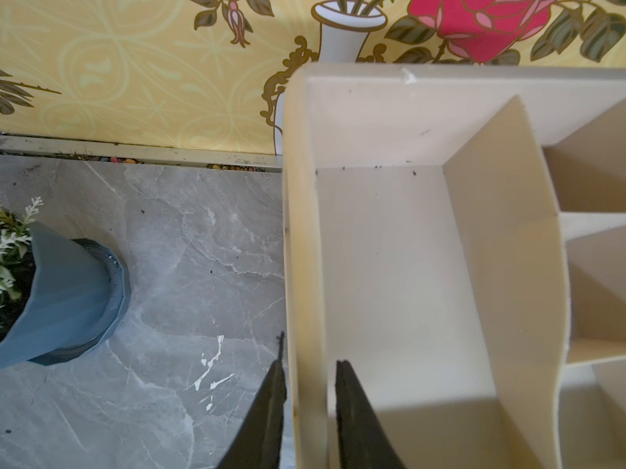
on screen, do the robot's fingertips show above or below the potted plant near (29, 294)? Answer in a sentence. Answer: The robot's fingertips appear below the potted plant near (29, 294) in the photo.
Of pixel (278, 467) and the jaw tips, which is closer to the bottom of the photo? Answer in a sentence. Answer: Pixel (278, 467) is closer to the bottom edge than the jaw tips.
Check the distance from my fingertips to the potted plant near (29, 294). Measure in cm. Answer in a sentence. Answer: The fingertips are 25.0cm from the potted plant near (29, 294).
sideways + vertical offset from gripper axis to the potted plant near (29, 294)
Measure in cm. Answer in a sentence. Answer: Aligning the claw with the potted plant near (29, 294) in the gripper frame takes 22.2cm left and 5.1cm down.
